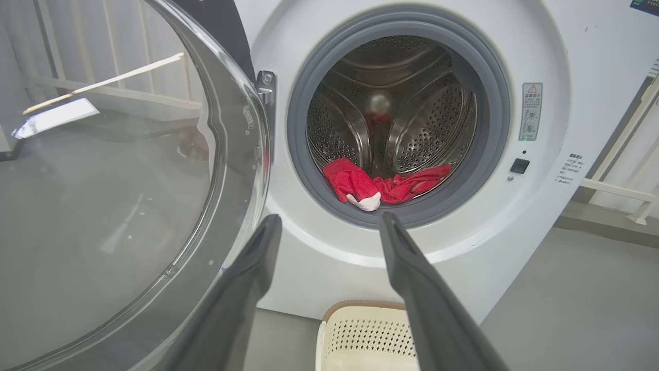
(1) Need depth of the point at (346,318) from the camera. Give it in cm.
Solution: 51.8
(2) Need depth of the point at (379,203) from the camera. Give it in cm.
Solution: 50.4
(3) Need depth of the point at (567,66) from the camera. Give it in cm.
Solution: 30.6
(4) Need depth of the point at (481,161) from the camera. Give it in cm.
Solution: 39.1
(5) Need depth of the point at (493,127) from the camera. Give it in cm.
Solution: 36.5
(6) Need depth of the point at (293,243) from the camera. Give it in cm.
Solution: 49.0
